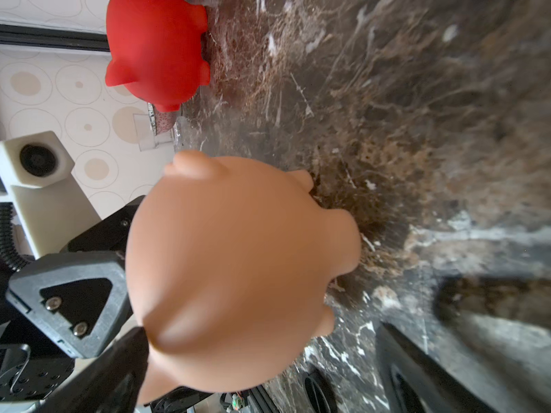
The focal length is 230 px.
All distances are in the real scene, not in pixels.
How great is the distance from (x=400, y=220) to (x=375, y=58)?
2.58 inches

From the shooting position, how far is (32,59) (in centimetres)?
57.1

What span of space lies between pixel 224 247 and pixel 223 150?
0.22m

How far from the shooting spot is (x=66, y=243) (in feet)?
0.53

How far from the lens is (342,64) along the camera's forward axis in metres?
0.12

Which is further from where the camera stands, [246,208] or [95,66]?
[95,66]

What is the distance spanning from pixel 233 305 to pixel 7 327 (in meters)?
0.25

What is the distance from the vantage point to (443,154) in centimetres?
8.6

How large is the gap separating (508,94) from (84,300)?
0.713 ft

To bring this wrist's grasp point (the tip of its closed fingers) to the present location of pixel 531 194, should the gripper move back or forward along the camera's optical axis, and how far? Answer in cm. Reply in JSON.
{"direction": "back", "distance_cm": 2.6}

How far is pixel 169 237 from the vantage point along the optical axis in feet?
0.29

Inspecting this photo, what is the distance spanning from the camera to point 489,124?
7.4cm

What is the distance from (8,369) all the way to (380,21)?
1.210 feet

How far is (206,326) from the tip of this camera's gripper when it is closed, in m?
0.03

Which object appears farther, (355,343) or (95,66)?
(95,66)

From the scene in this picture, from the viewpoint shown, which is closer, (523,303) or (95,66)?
(523,303)

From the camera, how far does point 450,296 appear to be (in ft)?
0.30

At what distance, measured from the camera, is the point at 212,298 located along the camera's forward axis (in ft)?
0.29

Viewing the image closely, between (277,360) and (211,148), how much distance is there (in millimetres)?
287

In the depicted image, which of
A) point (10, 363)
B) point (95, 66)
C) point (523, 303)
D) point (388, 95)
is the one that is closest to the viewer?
point (523, 303)

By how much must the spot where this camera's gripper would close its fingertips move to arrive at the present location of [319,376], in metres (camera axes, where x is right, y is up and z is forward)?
(0.039, -0.076, 0.092)

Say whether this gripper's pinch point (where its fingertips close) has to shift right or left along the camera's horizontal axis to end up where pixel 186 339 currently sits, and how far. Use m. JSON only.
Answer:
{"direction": "left", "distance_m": 0.029}

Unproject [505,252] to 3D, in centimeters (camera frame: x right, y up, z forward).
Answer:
(7.2, -1.4, 7.7)

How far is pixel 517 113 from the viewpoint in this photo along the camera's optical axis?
6.9cm

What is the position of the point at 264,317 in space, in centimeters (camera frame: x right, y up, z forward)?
(-0.5, -4.1, 9.1)

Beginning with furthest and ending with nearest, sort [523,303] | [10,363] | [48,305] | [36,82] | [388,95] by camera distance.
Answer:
[36,82] > [10,363] > [48,305] > [388,95] > [523,303]

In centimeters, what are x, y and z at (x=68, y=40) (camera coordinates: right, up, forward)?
(-56.0, 41.7, 58.9)
